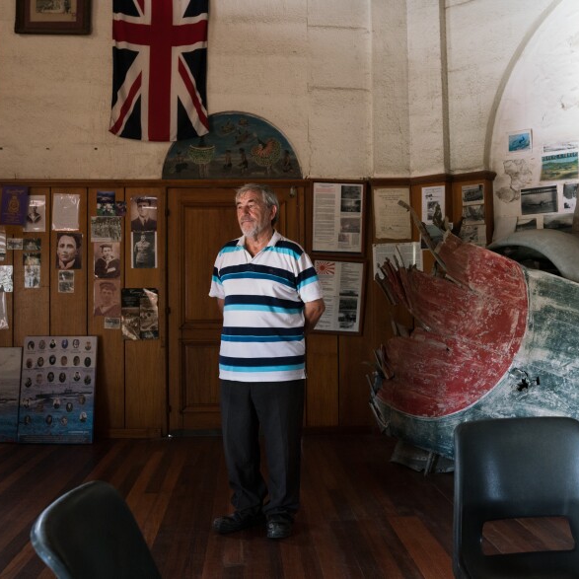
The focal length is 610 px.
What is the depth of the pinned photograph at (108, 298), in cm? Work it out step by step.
Edge pixels: (106, 279), (106, 317)
True size ≈ 32.3 cm
Size in pixels = 317 - 279 = 38 px
Depth = focal length × true size / size in pixels = 610 × 32.3 / 38 = 518.5 cm
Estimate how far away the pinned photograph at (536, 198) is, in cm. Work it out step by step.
Edge pixels: (520, 200), (558, 200)
True size ≈ 29.8 cm
Size in pixels = 558 - 520 = 38 px
Depth = focal length × true size / size in pixels = 610 × 29.8 / 38 = 478.4 cm
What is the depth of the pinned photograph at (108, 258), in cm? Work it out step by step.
Edge pixels: (106, 242), (106, 279)
True size ≈ 31.9 cm
Size in pixels = 279 - 242 = 37 px
Depth = focal length × true size / size in pixels = 610 × 31.9 / 37 = 525.9 cm
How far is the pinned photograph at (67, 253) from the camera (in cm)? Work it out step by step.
Edge pixels: (68, 232), (68, 269)
True size ≈ 31.9 cm
Size in pixels = 269 - 232 = 37 px
Depth = focal length × true size / size in pixels = 610 × 31.9 / 37 = 525.9 cm
